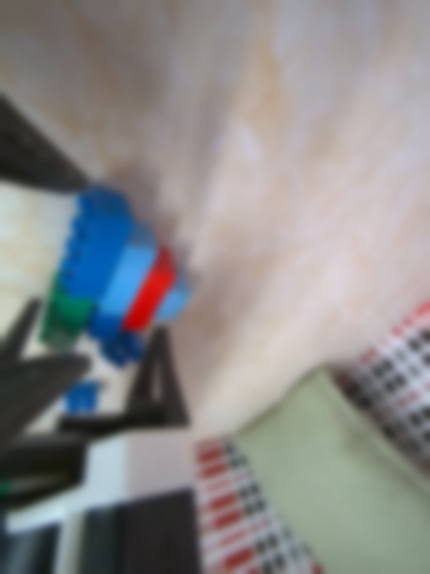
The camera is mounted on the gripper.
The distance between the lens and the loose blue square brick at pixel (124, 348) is 23.1 centimetres.
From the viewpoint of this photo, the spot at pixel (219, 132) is 14.0 centimetres away.
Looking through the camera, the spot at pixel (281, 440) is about 55.2 centimetres away.
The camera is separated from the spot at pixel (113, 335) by 19.9 centimetres.
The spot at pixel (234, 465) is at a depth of 72.4 centimetres.
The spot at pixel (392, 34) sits 12.7 centimetres from the camera.
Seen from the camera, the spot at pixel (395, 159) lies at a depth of 19.0 centimetres.
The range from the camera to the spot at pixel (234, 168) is 15.9 centimetres.
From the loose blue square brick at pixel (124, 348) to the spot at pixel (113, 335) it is 3.6 centimetres.
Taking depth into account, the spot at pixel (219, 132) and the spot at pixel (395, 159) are 14.3 centimetres apart.
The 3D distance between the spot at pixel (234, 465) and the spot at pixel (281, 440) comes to 25.7 centimetres.
